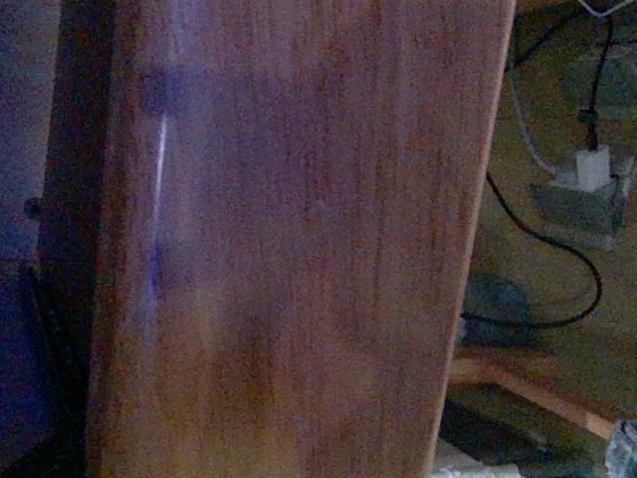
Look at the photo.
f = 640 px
Question: Compute the depth of the wooden board at (286, 313) in camera coordinates. A rough figure will do.
Answer: 7 centimeters.

Question: Depth reading at point (116, 412)? A rough figure will do.
Answer: 7 centimeters.

Question: distance camera point (269, 38)
A rough figure will do.
Answer: 7 centimeters.

Question: Which is more close to camera, point (343, 359) or point (536, 451)?
Answer: Point (343, 359).

Question: Give me the range from the camera to point (572, 281). A rough figure will do.
Answer: 88 centimeters.

